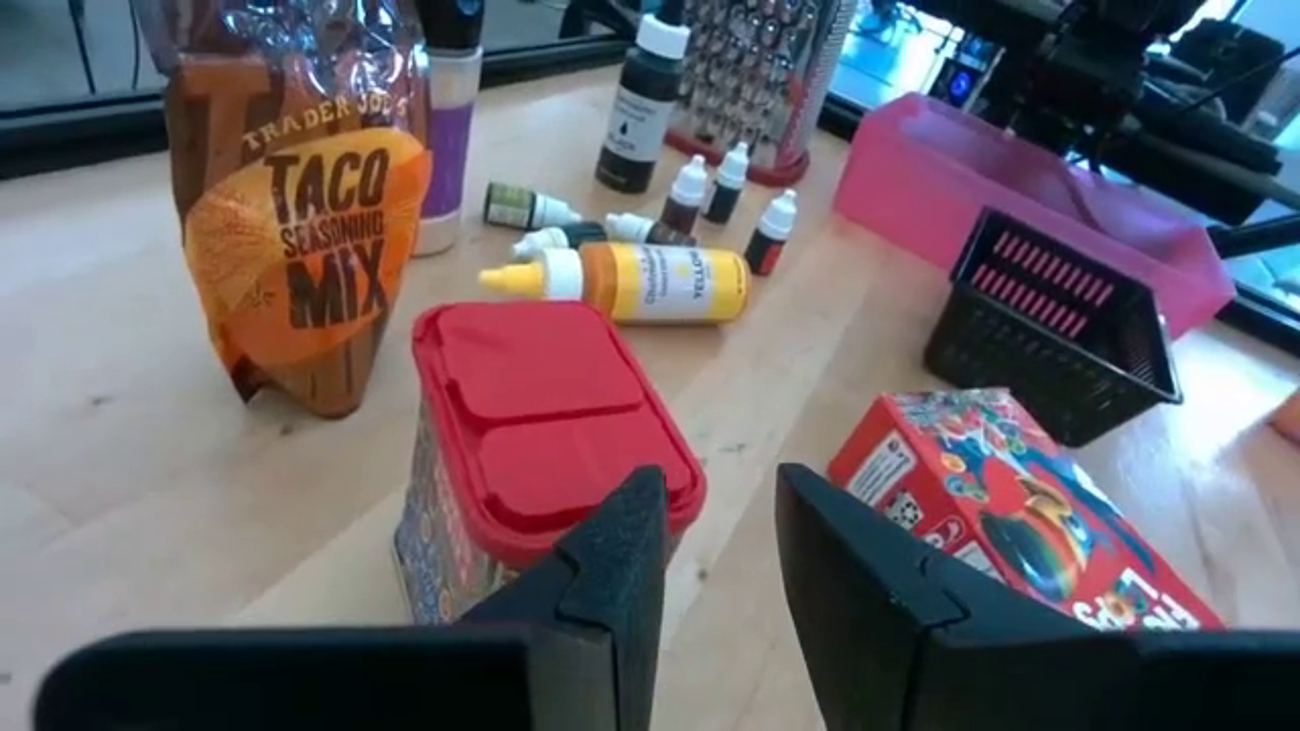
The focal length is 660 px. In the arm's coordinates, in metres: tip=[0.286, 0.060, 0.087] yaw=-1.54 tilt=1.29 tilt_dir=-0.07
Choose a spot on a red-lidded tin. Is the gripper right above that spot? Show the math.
Red-lidded tin: at (533, 457)
Where the gripper would land: (582, 725)
Error right in the picture ≈ -0.030 m
Error up in the picture ≈ 0.008 m
Picture right, in the arm's axes = (cos(yaw), sin(yaw)) = (cos(-1.54), sin(-1.54)) = (0.031, -1.000)
Picture up, in the arm's axes = (-sin(yaw), cos(yaw)) = (1.000, 0.031)
Move = error right * picture right + error up * picture up = -0.030 * (0.031, -1.000) + 0.008 * (1.000, 0.031) = (0.007, 0.030) m
Target = tip + move = (0.286, 0.060) + (0.007, 0.030) = (0.293, 0.090) m
Distance to move = sqrt(0.007^2 + 0.030^2) = 0.031 m
Lined up (within 0.02 m)? 0.031 >= 0.02, so no
